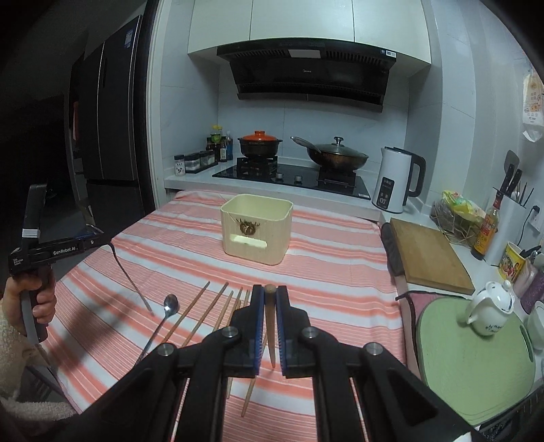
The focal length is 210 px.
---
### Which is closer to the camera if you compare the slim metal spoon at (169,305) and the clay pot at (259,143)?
The slim metal spoon.

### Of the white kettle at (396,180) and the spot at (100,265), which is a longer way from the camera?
The white kettle at (396,180).

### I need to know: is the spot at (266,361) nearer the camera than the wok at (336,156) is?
Yes.

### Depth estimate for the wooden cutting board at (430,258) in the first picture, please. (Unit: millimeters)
~411 mm.

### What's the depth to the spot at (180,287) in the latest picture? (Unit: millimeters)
~425 mm.

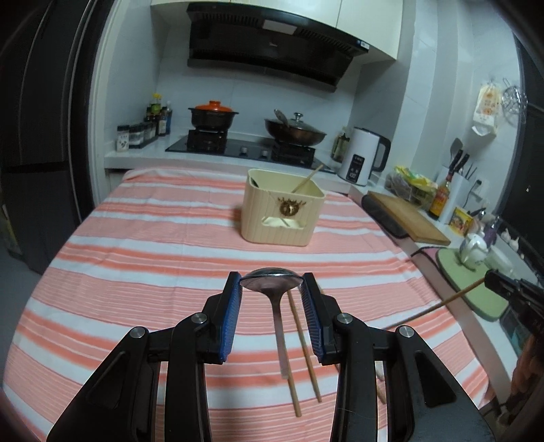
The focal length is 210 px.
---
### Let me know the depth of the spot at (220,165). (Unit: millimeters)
~711 mm.

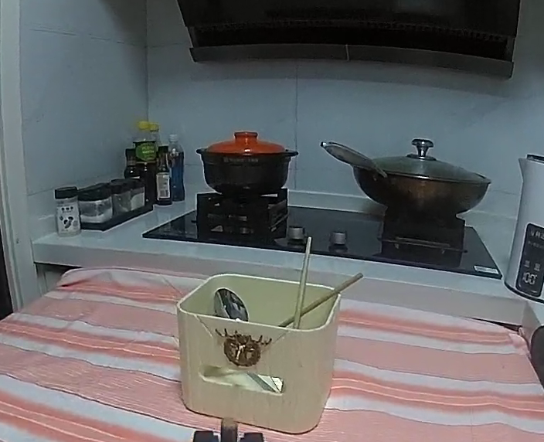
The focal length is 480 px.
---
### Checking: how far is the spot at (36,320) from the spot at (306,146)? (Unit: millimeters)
~917 mm.

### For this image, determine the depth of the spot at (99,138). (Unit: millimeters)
~1232 mm.

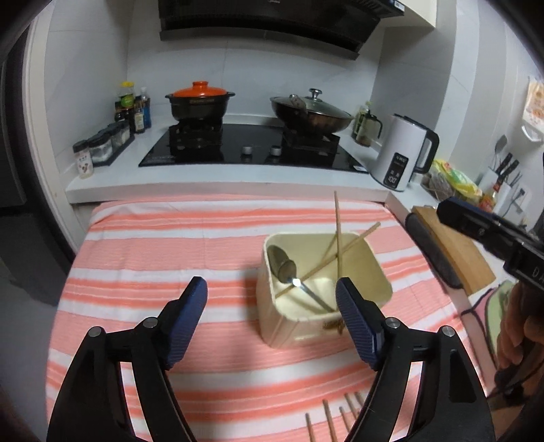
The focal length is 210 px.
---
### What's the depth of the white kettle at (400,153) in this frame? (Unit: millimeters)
~534 mm.

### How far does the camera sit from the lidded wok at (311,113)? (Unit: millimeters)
~579 mm.

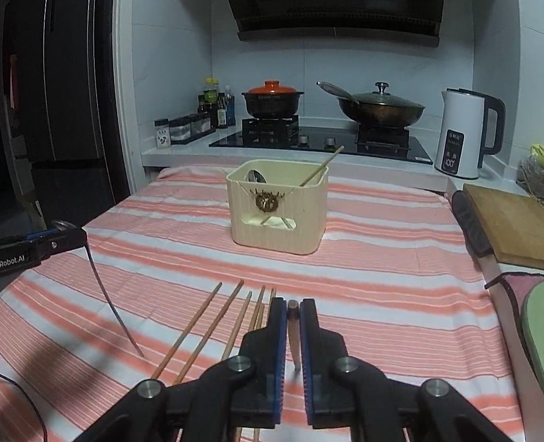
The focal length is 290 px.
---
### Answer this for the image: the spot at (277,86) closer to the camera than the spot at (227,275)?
No.

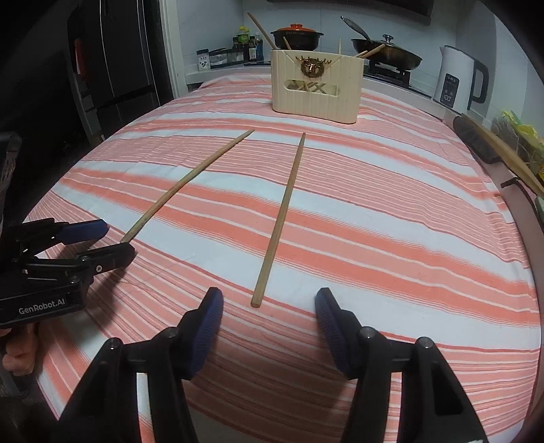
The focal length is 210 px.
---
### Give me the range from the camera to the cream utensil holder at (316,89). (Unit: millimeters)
~279 mm.

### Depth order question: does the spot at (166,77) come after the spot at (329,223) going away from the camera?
Yes.

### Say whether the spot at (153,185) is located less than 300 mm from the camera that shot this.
Yes.

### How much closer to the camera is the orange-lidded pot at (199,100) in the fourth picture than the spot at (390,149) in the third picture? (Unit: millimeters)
770 mm.

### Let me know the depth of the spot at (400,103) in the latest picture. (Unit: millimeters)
~452 mm.

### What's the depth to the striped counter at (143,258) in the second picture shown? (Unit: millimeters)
~331 mm.

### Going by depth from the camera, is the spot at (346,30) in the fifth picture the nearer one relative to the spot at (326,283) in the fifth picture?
No.

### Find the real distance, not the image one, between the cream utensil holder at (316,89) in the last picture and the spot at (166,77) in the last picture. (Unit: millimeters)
~769 mm.

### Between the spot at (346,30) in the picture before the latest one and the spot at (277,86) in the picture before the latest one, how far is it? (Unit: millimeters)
~415 mm.

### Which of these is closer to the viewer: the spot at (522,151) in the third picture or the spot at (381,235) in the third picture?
The spot at (381,235) in the third picture.

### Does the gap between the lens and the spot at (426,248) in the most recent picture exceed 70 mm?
Yes.

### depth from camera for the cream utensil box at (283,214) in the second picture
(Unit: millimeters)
~421 mm.

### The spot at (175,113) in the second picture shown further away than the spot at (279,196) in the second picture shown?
Yes.

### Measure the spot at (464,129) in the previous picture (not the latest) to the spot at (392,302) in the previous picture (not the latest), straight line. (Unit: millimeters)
~548 mm.

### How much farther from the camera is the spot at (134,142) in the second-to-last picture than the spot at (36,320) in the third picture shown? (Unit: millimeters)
245 mm.

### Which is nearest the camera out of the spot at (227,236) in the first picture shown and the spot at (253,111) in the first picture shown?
The spot at (227,236) in the first picture shown.

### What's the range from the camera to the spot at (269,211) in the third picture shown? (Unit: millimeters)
~1131 mm.

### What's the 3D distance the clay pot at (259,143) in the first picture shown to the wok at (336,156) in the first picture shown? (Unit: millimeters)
~393 mm.

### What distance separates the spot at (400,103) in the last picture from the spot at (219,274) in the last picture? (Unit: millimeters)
~697 mm.

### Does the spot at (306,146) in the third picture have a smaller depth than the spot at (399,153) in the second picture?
No.

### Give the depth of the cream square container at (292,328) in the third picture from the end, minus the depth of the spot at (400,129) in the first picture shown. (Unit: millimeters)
-760 mm.

